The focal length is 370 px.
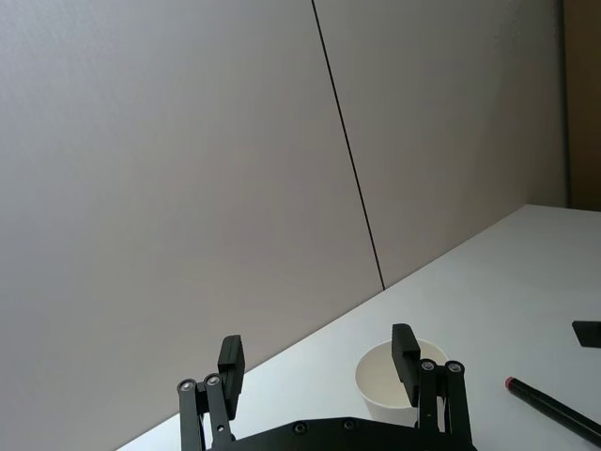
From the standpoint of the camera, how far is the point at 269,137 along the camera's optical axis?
528 mm

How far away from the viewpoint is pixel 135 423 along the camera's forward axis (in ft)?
1.626

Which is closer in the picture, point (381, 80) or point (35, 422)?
point (35, 422)

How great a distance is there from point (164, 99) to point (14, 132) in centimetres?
16.2

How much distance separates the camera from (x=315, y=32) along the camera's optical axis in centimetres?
53.9

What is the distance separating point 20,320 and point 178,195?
22.8 centimetres

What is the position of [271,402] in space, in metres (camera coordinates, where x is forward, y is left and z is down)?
(0.488, 0.040, 0.242)

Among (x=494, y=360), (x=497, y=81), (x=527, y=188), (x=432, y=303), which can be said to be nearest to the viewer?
(x=494, y=360)

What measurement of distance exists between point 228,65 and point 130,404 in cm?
47.0

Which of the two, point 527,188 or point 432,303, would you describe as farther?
point 527,188

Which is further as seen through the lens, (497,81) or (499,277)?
(497,81)

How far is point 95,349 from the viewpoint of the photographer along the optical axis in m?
0.461

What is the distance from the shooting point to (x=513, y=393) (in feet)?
1.305

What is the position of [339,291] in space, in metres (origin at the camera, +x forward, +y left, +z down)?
(0.626, -0.063, 0.121)

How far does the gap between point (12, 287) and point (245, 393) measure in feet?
1.039

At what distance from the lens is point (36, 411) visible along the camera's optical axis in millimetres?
440

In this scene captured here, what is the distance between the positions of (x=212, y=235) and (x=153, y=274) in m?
0.092

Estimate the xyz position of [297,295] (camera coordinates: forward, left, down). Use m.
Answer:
(0.588, 0.008, 0.120)

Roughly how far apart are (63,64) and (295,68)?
0.288m

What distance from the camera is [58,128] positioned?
0.411 m

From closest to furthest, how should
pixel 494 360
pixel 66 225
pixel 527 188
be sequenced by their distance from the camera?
1. pixel 66 225
2. pixel 494 360
3. pixel 527 188

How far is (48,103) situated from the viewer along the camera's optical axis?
40.3 cm

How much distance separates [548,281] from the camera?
57.3 centimetres
